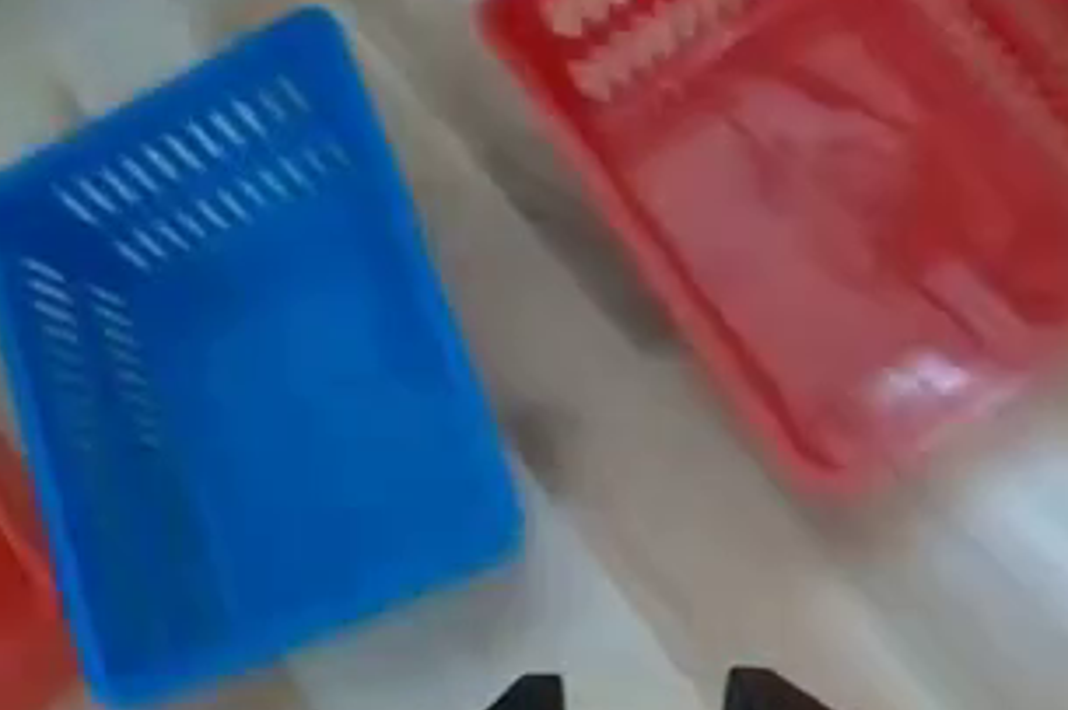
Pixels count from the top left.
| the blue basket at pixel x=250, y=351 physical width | 12cm |
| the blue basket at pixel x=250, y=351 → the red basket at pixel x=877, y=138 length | 19cm |
